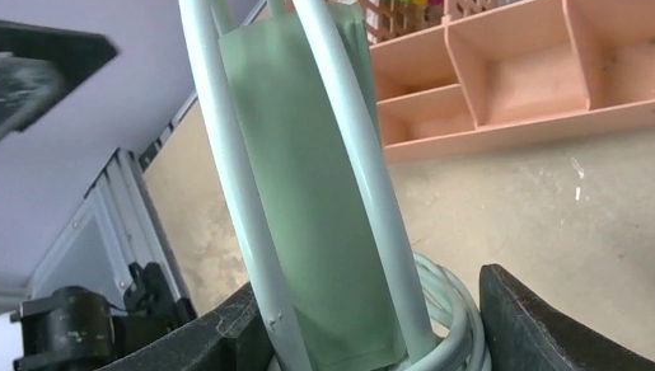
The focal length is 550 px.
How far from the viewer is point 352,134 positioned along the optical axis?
10.5cm

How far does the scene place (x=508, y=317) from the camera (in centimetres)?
10.7

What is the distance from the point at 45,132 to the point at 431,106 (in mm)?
534

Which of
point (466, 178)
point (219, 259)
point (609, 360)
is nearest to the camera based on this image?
point (609, 360)

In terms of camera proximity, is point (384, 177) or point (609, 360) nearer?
point (609, 360)

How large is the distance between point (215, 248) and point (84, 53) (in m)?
0.343

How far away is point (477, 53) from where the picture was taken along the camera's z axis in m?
0.395

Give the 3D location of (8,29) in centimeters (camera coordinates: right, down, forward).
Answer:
(-16.2, -7.9, 30.6)

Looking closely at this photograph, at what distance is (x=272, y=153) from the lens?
0.384 feet

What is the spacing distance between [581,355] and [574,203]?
1.068ft

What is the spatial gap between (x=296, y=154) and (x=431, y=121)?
337 millimetres

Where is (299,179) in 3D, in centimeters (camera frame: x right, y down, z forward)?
(-0.5, -0.1, 11.6)

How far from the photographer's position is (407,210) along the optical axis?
468 mm

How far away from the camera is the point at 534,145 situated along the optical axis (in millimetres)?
405

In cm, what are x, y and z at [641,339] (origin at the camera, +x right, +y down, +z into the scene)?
(20.0, 9.8, 32.5)

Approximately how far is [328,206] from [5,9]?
62.8 cm

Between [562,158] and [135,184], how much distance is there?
55.7 cm

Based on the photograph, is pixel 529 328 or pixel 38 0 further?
pixel 38 0

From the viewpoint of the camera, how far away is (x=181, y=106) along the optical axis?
78.5 cm

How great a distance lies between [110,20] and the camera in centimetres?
66.9

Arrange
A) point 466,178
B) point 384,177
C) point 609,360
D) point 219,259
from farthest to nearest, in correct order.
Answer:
point 219,259 > point 466,178 > point 384,177 > point 609,360

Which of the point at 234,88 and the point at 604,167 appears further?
the point at 604,167

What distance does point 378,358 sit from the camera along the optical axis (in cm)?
11.3
